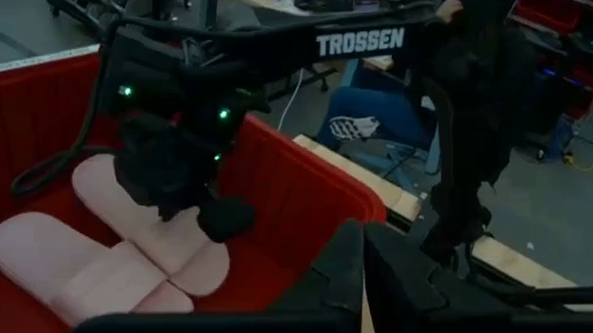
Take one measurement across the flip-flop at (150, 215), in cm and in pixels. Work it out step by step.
Real span ≈ 26.8 cm
Edges: (87, 160), (224, 280)
Span in the image = √((224 − 87)² + (280 − 160)²) = 182 px
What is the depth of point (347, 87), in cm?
208.2
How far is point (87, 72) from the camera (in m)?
0.470
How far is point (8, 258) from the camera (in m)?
0.418
